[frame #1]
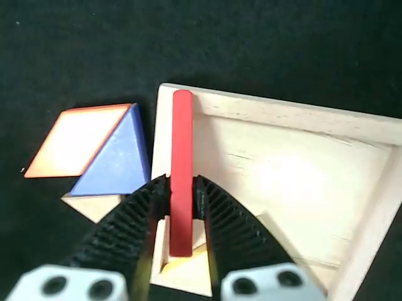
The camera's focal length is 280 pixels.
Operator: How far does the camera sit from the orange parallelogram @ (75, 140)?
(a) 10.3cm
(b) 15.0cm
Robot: (b) 15.0cm
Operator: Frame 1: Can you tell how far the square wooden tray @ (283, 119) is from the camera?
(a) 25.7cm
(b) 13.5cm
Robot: (b) 13.5cm
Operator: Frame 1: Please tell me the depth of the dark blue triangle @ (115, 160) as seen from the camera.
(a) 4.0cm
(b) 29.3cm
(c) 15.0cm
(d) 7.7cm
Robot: (c) 15.0cm
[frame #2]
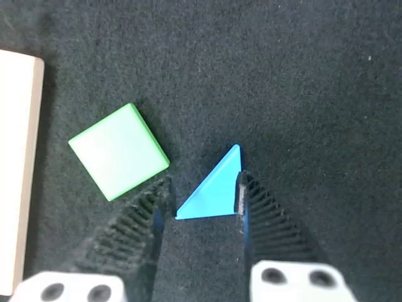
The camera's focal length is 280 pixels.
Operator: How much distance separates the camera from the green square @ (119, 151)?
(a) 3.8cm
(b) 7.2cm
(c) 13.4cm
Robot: (c) 13.4cm
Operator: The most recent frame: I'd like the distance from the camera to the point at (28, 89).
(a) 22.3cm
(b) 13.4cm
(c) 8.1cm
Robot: (b) 13.4cm
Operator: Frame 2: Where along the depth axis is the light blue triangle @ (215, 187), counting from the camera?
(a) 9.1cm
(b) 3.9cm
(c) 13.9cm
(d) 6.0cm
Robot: (c) 13.9cm
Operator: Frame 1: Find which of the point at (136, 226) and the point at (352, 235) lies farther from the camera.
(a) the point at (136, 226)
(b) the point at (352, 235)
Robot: (b) the point at (352, 235)
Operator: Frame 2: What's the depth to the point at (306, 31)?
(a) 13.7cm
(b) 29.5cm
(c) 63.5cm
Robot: (a) 13.7cm
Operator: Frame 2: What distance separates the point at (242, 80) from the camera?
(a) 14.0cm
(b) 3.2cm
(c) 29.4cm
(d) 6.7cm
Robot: (a) 14.0cm
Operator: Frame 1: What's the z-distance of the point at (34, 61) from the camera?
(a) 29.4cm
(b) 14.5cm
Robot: (b) 14.5cm
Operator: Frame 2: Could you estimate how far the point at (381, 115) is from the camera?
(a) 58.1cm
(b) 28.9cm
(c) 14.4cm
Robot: (c) 14.4cm
